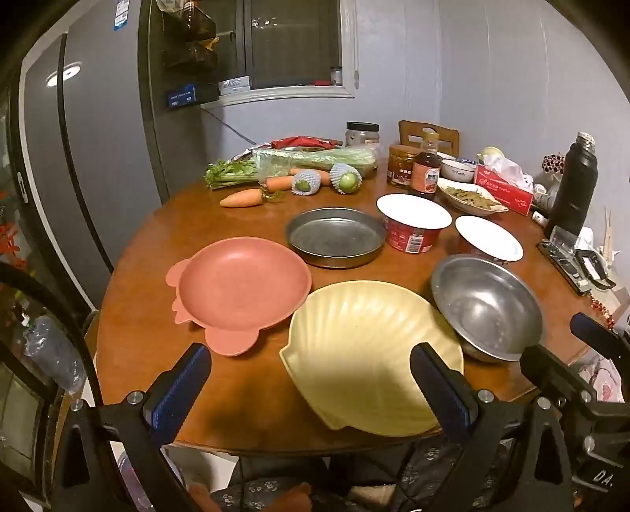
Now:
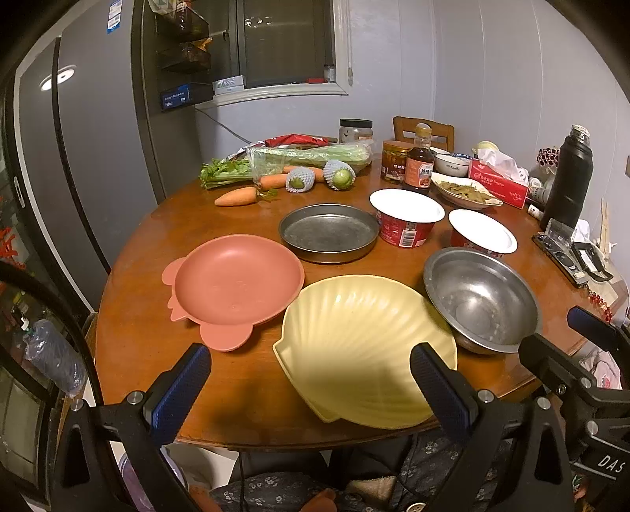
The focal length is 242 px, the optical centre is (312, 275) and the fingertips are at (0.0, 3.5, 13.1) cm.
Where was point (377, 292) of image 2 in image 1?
[384, 298]
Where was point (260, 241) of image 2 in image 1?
[266, 244]
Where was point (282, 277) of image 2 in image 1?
[289, 281]
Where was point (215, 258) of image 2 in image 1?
[220, 260]
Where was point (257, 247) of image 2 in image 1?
[263, 250]
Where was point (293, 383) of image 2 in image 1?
[300, 389]
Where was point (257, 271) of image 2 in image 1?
[262, 275]
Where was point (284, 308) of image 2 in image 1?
[290, 313]
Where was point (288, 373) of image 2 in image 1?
[295, 380]
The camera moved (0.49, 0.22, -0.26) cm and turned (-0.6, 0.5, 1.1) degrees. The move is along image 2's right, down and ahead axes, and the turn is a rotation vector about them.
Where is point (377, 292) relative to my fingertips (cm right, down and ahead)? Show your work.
In image 1: (384, 298)
Lens distortion: small
Without the rotation = (384, 298) rotated by (0.6, -0.5, -1.1) degrees = (382, 294)
Parallax in x = 382 - 377 = 5 px, too small to triangulate
Depth by eye: about 22.9 cm
Right of the camera: about 6.3 cm
Down from the camera: about 1.7 cm
From the fingertips = (right, down, depth) - fingertips = (6.3, 1.7, 22.9) - (0.0, 3.5, 13.1) = (6.3, -1.8, 9.8) cm
Between the fingers? no
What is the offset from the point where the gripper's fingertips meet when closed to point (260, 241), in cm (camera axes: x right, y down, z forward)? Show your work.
In image 1: (266, 244)
Lens distortion: small
Without the rotation = (266, 244) rotated by (0.6, -0.5, -1.1) degrees = (263, 242)
Parallax in x = 263 - 260 = 3 px, too small to triangulate
Depth by eye: about 29.2 cm
Right of the camera: about -6.5 cm
Down from the camera: about -4.1 cm
From the fingertips = (right, down, depth) - fingertips = (-6.5, -4.1, 29.2) - (0.0, 3.5, 13.1) = (-6.5, -7.6, 16.1) cm
Between the fingers? no
